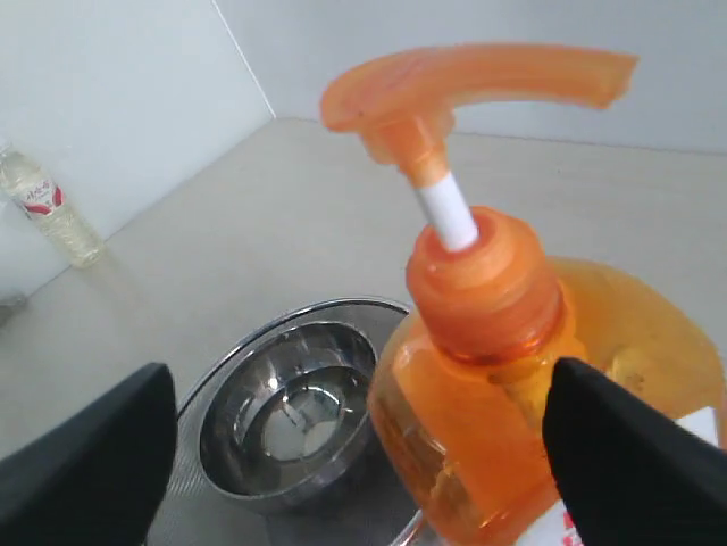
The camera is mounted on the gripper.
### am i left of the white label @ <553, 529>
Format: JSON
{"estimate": true}

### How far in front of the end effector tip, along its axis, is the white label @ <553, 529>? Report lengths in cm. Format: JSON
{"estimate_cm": 0.7}

